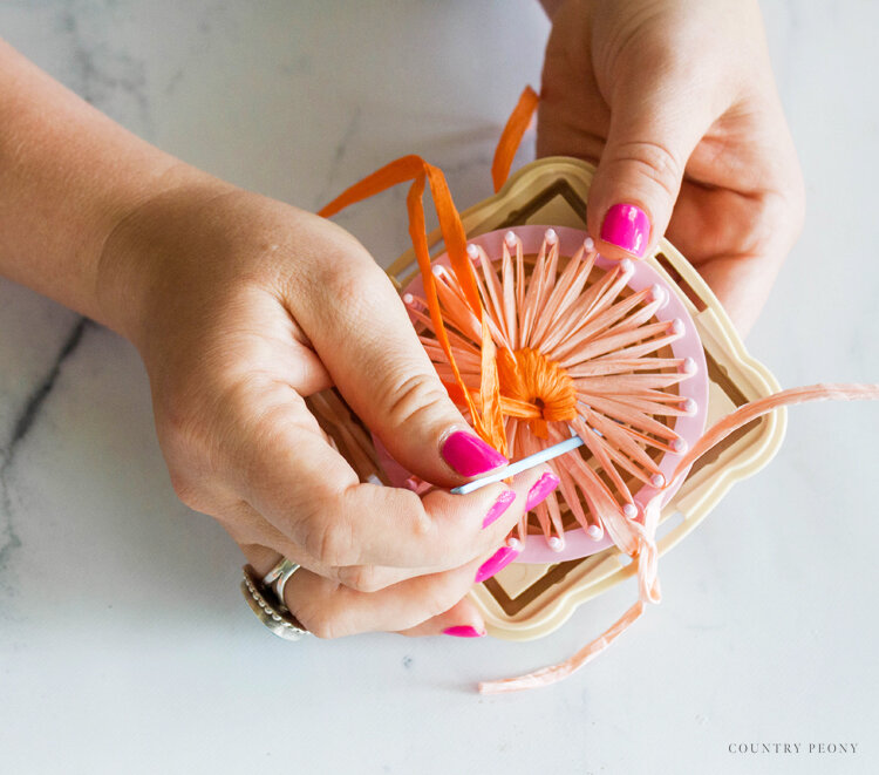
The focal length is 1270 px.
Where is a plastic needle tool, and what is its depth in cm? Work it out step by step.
Pixel: (522, 464)
Endpoints: (454, 493), (581, 439)
Apparent size = sqrt((581 - 454)^2 + (493 - 439)^2) = 138 px
True size: about 3.1 cm
Depth = focal length * true size / apparent size = 1270 * 3.1 / 138 = 28.5 cm
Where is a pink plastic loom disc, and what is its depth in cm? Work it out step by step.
Pixel: (679, 349)
Endpoints: (585, 232), (608, 544)
Apparent size = sqrt((608 - 585)^2 + (544 - 232)^2) = 313 px
True size: about 7.6 cm
Depth = focal length * true size / apparent size = 1270 * 7.6 / 313 = 30.8 cm
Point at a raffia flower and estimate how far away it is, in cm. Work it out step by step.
Pixel: (571, 374)
Endpoints: (477, 245), (636, 548)
Apparent size = sqrt((636 - 477)^2 + (548 - 245)^2) = 342 px
True size: about 8.3 cm
Depth = focal length * true size / apparent size = 1270 * 8.3 / 342 = 30.8 cm
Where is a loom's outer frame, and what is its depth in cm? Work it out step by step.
Pixel: (697, 483)
Endpoints: (592, 167), (634, 571)
Apparent size = sqrt((634 - 592)^2 + (571 - 167)^2) = 406 px
True size: about 10.0 cm
Depth = focal length * true size / apparent size = 1270 * 10.0 / 406 = 31.3 cm
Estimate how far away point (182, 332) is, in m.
0.297
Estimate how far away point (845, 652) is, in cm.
34.4
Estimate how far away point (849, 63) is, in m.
0.396
